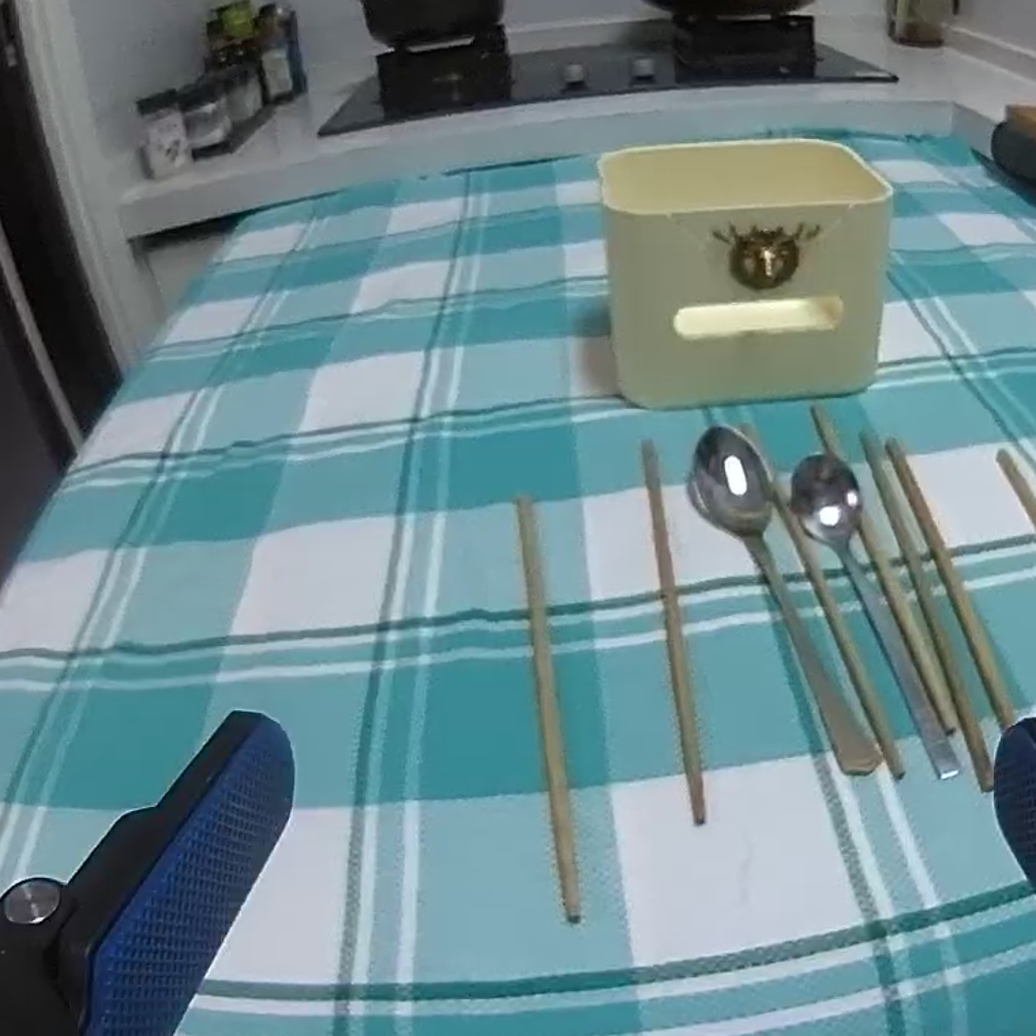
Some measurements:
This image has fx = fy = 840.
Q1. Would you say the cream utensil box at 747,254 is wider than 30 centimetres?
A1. No

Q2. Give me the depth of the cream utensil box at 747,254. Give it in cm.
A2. Close to 42.9 centimetres.

